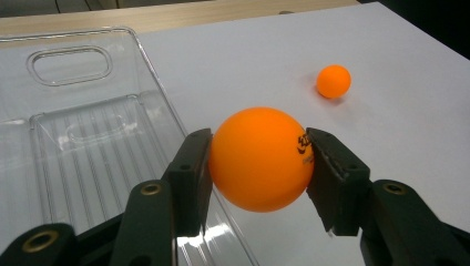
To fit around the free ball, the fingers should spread 3.9 centimeters.
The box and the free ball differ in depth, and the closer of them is the box.
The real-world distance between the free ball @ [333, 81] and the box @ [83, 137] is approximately 26.6 centimeters.
